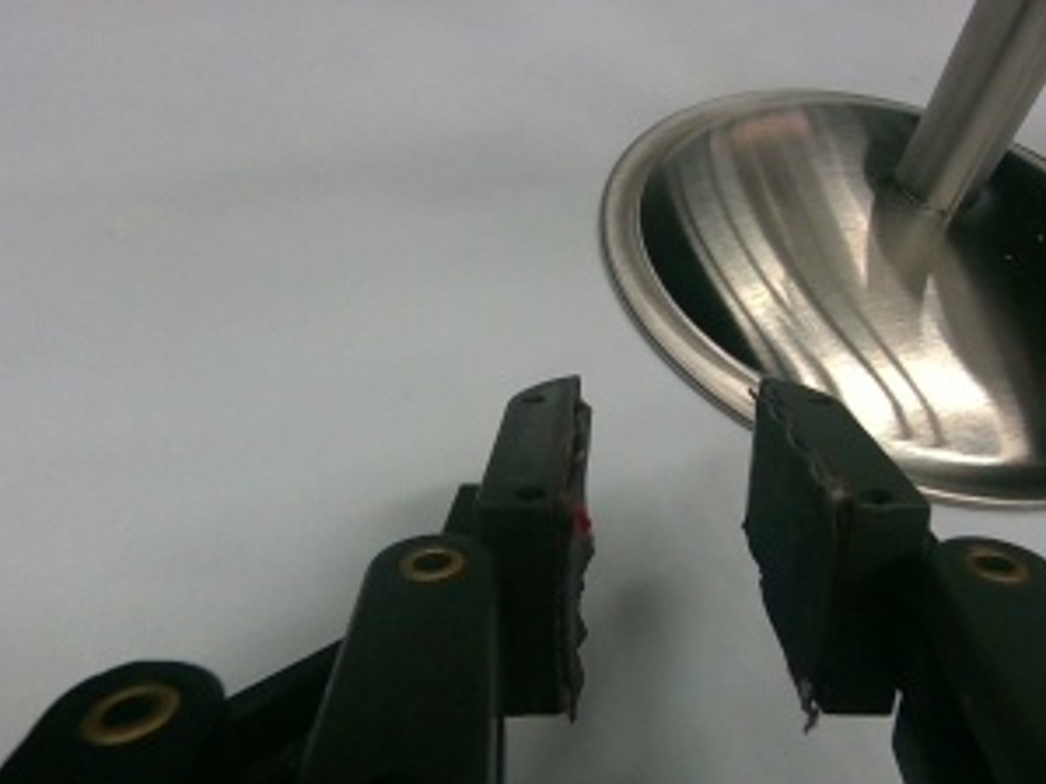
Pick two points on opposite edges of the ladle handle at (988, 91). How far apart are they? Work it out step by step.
Physical size ≈ 1.9 cm
Edges: (946, 67), (1028, 115)
Size in the image = sqrt((1028 - 946)^2 + (115 - 67)^2) = 95 px
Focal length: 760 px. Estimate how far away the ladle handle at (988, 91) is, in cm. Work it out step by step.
Distance = focal length * physical size / size in the image = 760 * 1.9 / 95 = 15.2 cm
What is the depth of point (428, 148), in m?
0.197
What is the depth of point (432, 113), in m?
0.207
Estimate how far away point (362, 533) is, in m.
0.126
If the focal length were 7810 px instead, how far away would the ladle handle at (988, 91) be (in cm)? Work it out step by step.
Distance = focal length * physical size / size in the image = 7810 * 1.9 / 95 = 156.2 cm
